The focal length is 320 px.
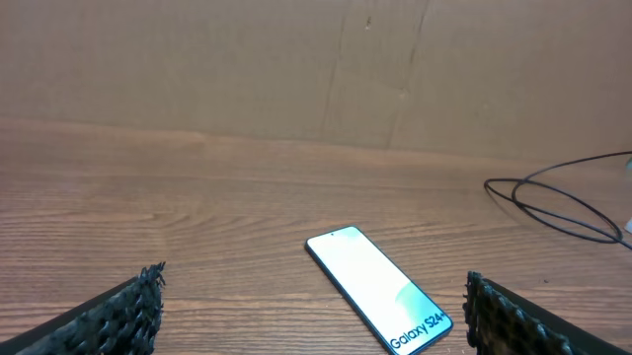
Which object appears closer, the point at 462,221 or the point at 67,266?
the point at 67,266

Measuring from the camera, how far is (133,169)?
45.0 cm

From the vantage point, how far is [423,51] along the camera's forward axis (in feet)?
1.958

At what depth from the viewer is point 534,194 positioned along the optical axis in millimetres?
594

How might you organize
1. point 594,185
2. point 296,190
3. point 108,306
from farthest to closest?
point 594,185 → point 296,190 → point 108,306

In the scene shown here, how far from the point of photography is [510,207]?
535 mm

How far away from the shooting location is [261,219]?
0.401 metres

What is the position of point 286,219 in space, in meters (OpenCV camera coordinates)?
(-0.038, 0.052, 0.409)

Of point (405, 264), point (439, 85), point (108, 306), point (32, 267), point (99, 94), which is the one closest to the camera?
point (108, 306)

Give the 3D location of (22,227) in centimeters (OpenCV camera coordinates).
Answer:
(-30.1, 5.0, 32.5)

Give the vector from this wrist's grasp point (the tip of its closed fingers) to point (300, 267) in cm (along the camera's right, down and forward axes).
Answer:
(-1.6, 6.1, 24.4)

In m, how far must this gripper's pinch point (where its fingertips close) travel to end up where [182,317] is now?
0.222

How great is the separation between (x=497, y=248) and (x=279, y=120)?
0.416 m

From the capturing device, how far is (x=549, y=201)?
0.579 m

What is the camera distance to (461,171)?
63.4cm

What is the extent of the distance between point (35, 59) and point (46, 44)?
32 millimetres

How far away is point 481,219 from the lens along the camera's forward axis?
1.591 feet

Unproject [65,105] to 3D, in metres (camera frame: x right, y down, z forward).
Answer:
(-0.425, -0.124, 0.537)

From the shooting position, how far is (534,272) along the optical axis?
1.298 feet

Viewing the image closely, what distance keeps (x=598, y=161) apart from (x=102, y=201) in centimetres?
105.1

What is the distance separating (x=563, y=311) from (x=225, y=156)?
1.614 feet

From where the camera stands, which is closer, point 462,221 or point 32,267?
point 32,267

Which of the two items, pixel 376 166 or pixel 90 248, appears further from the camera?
pixel 376 166

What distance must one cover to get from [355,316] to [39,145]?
1.651 ft

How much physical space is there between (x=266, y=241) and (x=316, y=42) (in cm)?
36.8

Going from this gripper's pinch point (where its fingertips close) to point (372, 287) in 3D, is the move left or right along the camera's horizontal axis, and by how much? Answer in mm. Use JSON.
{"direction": "right", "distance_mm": 57}

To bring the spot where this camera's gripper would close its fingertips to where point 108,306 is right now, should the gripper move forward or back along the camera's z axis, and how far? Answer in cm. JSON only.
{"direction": "back", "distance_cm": 2.3}
